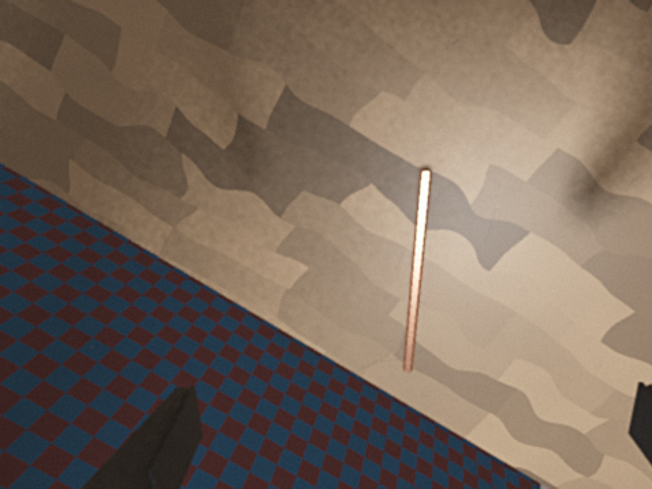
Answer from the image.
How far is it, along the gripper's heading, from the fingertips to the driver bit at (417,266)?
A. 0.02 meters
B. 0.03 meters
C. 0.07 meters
C
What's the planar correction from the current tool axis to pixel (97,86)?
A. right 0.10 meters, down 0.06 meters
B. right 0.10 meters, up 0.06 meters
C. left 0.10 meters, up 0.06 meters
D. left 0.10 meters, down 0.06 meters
C
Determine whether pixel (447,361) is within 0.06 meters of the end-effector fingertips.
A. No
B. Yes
A
